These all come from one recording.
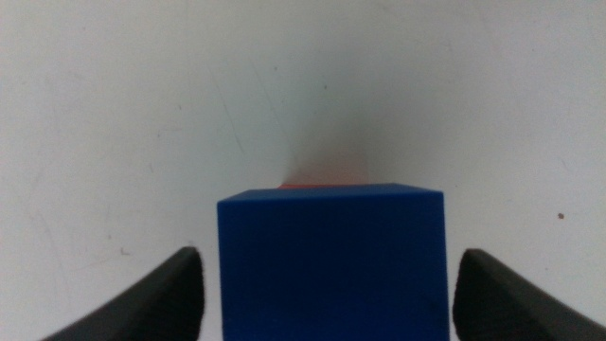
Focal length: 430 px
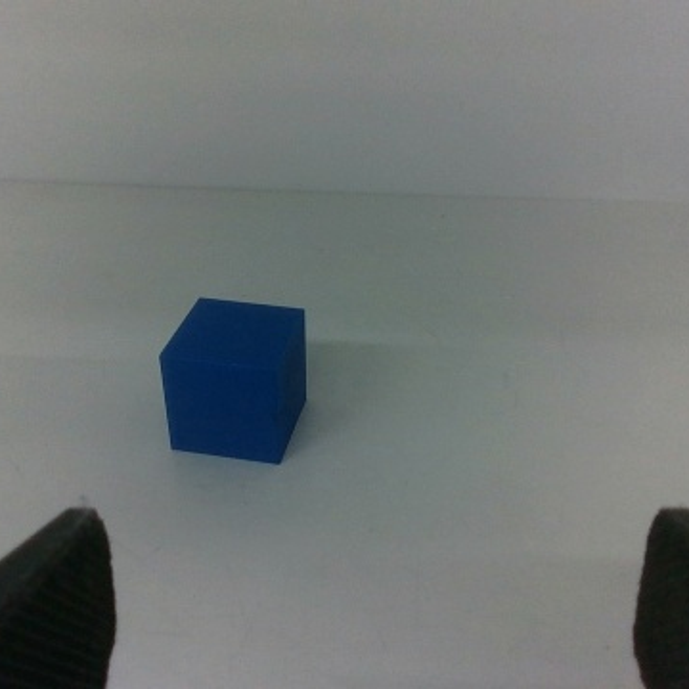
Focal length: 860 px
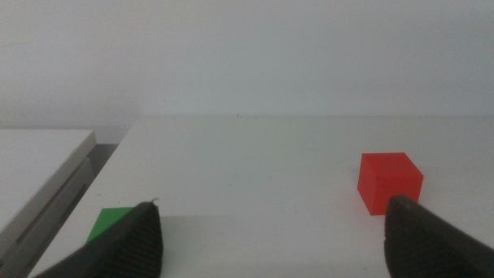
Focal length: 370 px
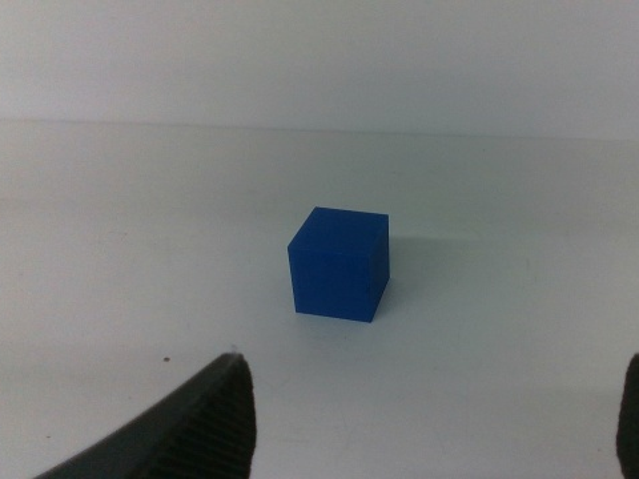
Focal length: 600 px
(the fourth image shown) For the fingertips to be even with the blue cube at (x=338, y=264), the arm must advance 9.0 inches.
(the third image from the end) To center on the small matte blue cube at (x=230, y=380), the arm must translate left.
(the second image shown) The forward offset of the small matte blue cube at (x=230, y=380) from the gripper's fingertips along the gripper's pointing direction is 9.0 inches.
